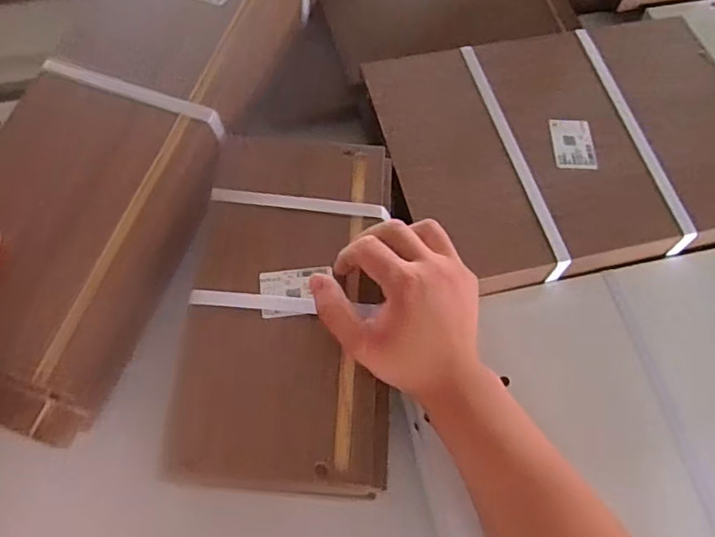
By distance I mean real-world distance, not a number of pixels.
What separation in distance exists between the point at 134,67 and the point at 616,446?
55.7 centimetres

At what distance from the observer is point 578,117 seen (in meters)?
0.553

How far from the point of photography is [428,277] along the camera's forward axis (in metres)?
0.399

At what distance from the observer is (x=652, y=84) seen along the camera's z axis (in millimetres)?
552

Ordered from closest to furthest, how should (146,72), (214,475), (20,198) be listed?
1. (214,475)
2. (20,198)
3. (146,72)

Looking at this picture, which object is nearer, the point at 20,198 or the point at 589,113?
the point at 20,198

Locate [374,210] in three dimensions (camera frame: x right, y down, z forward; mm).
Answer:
(14, -51, 480)

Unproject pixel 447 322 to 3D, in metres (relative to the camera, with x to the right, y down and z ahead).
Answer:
(0.064, 0.038, 0.392)

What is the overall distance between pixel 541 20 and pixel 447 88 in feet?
0.584

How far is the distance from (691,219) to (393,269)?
29.7 centimetres

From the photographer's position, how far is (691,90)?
1.778ft

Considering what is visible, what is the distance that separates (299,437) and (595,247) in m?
0.317

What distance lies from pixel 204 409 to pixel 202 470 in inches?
1.70

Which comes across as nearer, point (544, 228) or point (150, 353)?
point (544, 228)

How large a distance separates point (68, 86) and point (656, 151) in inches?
21.68

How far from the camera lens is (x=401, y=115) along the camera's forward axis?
57.0 centimetres

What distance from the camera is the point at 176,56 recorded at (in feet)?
1.730

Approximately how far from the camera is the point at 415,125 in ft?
1.854

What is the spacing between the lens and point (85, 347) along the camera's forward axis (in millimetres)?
434

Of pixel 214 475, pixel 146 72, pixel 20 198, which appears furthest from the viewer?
pixel 146 72

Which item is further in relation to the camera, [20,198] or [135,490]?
[135,490]

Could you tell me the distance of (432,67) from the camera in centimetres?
57.7

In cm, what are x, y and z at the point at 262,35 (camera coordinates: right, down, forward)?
(-9.6, -23.7, 56.1)
